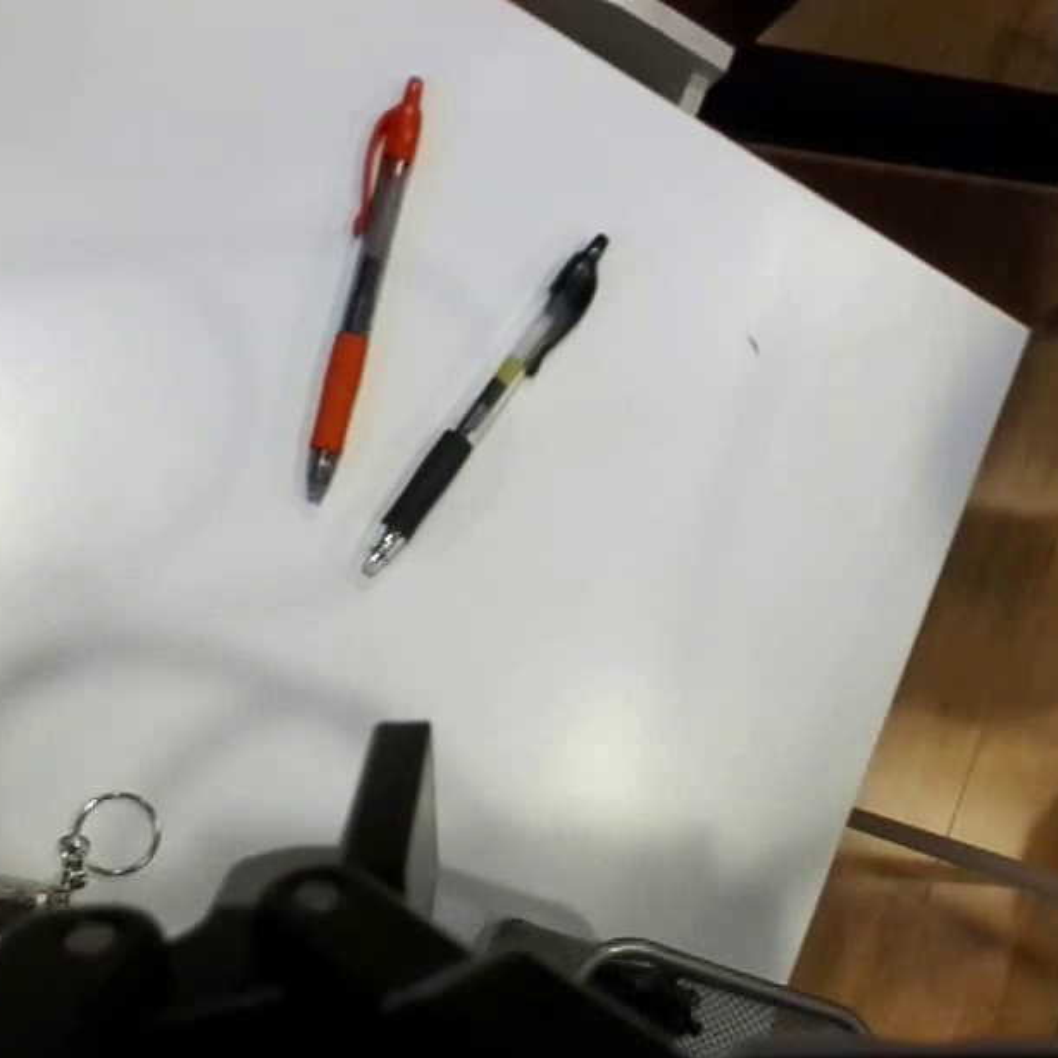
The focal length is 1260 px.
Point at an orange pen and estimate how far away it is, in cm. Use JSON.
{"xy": [392, 149], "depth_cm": 41.7}
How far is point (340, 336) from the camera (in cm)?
41.0
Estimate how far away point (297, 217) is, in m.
0.414
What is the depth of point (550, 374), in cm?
44.1
